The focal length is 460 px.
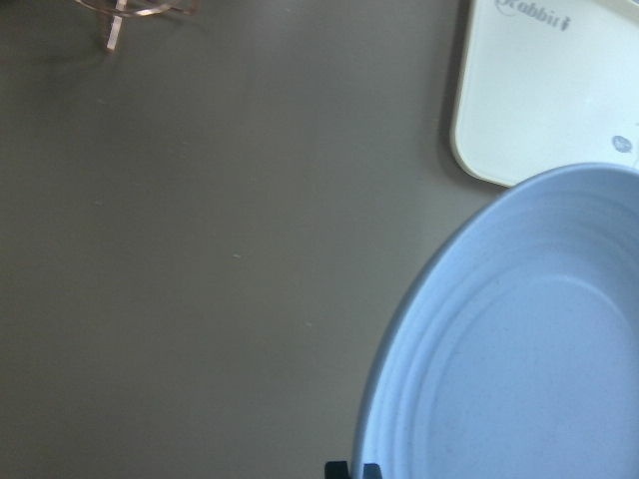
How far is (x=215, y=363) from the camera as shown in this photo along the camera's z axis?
1.030 feet

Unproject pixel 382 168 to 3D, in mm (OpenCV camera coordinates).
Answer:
(50, -59, 367)

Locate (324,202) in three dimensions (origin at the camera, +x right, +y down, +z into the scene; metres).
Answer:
(0.004, -0.030, 0.349)

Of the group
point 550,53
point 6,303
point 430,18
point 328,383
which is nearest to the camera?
point 6,303

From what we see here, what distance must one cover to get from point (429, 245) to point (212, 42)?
0.225 meters

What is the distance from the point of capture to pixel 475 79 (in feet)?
1.319

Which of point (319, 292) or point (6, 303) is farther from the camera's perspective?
point (319, 292)

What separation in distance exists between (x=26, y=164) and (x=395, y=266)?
262 mm

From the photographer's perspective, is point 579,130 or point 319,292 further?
point 579,130

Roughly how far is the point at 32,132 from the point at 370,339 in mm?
268

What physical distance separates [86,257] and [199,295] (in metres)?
0.074

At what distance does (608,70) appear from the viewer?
1.513ft

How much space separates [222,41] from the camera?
0.328 metres

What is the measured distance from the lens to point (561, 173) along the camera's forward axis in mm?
184

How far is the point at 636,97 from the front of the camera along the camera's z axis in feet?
1.551

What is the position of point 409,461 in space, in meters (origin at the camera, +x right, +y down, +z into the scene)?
(0.034, 0.084, 0.177)

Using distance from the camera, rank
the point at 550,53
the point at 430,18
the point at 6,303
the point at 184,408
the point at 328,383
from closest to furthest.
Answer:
the point at 6,303 → the point at 184,408 → the point at 328,383 → the point at 430,18 → the point at 550,53

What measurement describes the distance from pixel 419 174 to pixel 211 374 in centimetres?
22.2

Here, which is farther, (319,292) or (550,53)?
(550,53)

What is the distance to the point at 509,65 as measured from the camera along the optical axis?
0.417m

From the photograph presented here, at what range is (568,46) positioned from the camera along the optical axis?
1.454 feet

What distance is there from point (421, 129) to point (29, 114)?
280mm

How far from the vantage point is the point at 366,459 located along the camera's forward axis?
6.10 inches
